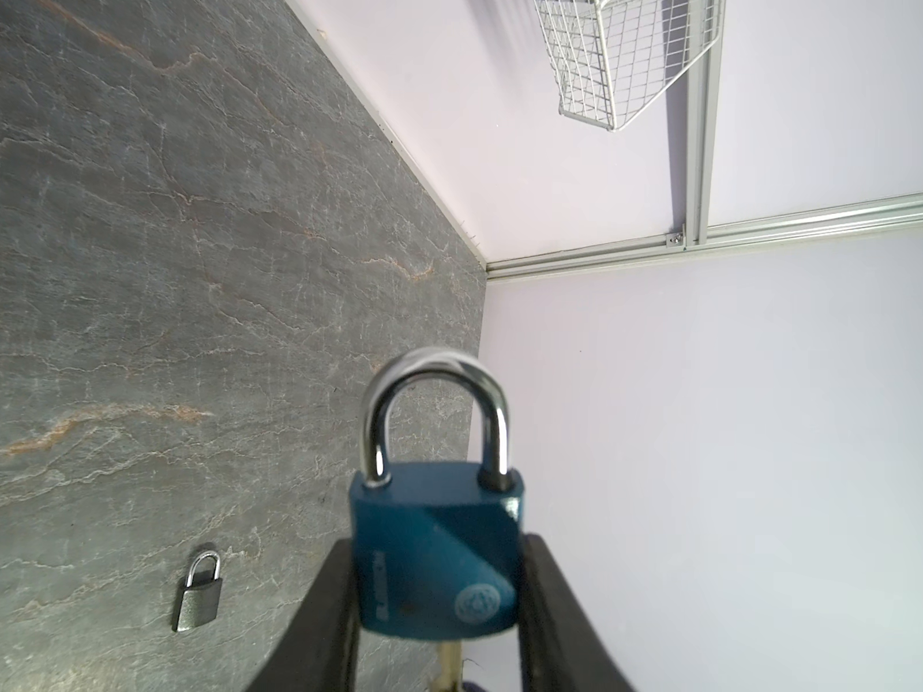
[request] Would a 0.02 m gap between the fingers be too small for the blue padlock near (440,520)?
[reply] Yep.
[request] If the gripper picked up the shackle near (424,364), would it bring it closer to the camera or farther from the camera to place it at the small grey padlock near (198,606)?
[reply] Farther.
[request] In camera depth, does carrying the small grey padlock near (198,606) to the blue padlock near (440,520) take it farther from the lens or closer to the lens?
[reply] Closer.
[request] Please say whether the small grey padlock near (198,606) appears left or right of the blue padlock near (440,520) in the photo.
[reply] Left.
